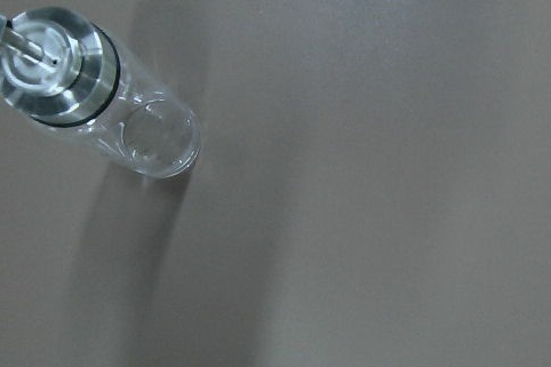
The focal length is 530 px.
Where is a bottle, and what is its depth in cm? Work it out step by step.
Position in the image: (72, 78)
Edge pixels: (45, 132), (109, 34)
Size in the image = sqrt((109 - 45)^2 + (132 - 34)^2) = 117 px
Real size ≈ 5.4 cm
Distance from the camera = focal length * real size / size in the image = 530 * 5.4 / 117 = 24.5 cm
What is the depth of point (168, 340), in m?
0.387
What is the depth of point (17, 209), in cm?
39.1
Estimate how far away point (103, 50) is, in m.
0.236
